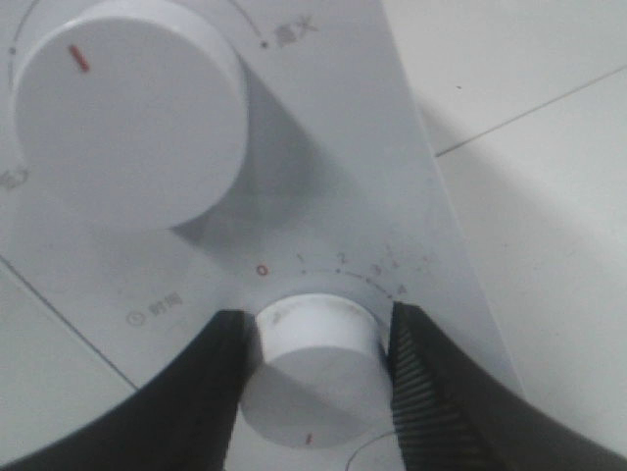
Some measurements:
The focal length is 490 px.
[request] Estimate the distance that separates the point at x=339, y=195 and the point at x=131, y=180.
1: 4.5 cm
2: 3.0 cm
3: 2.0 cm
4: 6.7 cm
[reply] 1
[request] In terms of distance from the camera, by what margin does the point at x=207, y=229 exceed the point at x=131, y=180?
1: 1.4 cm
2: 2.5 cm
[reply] 2
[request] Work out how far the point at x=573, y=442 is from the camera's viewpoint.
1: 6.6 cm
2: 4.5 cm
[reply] 1
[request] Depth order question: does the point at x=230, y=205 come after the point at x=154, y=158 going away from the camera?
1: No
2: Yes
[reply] 2
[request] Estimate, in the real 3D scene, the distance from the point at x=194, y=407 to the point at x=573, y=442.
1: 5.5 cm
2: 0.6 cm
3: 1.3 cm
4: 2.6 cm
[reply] 1
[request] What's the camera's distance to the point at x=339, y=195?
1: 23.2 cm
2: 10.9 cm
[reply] 2
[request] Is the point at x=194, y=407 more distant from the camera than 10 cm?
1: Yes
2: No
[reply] 2
